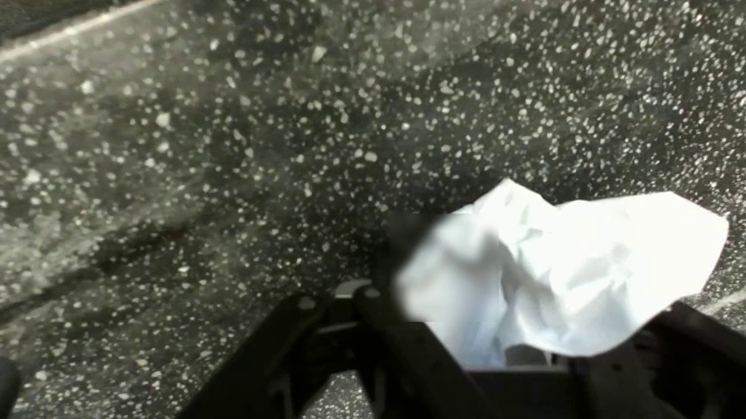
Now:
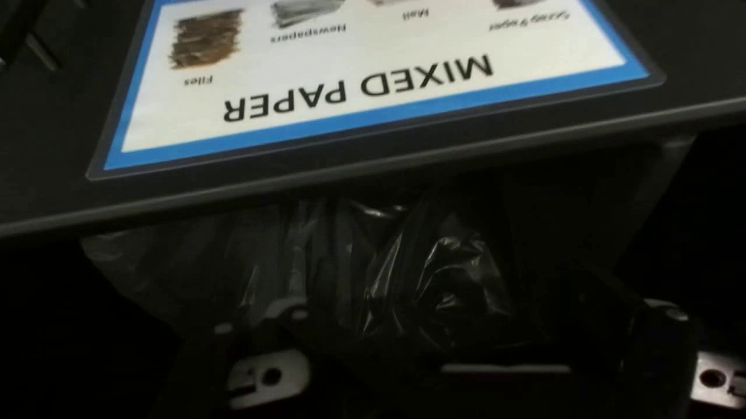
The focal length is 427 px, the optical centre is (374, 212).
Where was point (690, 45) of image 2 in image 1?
out of view
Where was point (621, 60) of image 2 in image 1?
out of view
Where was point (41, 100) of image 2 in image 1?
out of view
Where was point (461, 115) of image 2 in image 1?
out of view
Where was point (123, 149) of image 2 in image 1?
out of view
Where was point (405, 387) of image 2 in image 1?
on the gripper
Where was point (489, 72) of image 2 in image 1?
out of view
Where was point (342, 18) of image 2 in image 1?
out of view
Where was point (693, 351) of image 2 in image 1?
on the gripper
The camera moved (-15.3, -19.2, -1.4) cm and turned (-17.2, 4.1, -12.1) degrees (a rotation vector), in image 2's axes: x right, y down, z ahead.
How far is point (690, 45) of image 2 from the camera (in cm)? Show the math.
Same point in image 1: out of view, so can't triangulate
Depth by eye ~ 22.8 cm
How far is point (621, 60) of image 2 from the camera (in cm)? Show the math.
Same point in image 1: out of view, so can't triangulate
Depth by eye ~ 22.7 cm
